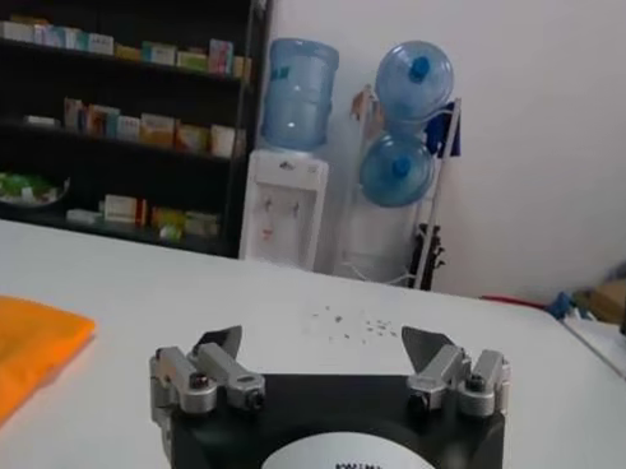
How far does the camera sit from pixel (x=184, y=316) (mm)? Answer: 475 mm, roughly.
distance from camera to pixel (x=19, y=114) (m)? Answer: About 1.870 m.
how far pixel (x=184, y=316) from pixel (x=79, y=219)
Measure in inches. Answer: roughly 60.6 in
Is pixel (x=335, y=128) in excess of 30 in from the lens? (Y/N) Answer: Y
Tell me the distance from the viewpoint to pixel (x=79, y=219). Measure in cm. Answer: That's 175.3 cm.
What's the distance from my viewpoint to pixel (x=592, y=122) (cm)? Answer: 179.0 cm, roughly.
